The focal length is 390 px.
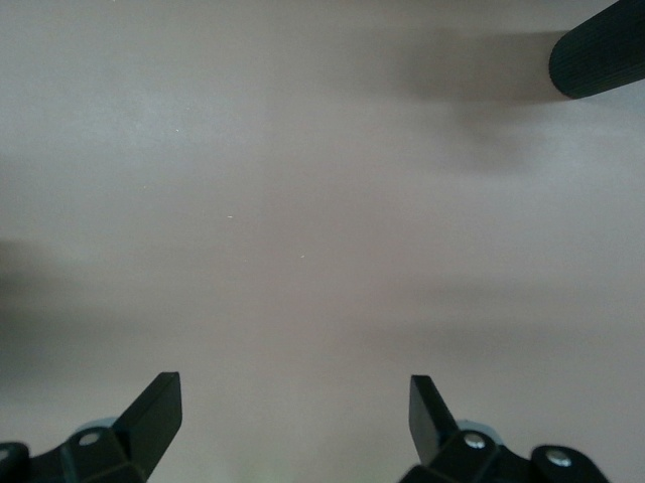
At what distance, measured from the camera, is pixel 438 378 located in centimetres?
63.1

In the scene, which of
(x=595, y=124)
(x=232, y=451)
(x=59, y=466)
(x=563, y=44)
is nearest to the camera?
(x=59, y=466)

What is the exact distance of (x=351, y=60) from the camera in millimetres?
553

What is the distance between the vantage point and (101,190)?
1.877ft

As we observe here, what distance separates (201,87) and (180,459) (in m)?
0.59

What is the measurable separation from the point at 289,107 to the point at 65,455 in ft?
1.72

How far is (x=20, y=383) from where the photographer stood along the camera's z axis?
615mm

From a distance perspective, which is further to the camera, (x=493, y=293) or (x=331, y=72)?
(x=493, y=293)

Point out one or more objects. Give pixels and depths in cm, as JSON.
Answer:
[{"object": "black cylinder", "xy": [600, 56], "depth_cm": 45.2}]

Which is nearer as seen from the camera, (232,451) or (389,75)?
(389,75)

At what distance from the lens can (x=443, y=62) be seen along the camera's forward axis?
0.56m

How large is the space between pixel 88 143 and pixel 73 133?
0.082ft

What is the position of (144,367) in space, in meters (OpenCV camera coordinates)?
(-0.287, 0.199, 0.616)

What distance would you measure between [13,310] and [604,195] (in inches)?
36.45

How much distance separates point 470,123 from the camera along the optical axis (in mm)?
570

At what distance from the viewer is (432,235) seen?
595 millimetres

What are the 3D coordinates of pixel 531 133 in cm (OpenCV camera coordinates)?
(30.7, -16.3, 57.5)

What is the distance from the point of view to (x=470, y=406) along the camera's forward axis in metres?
0.64
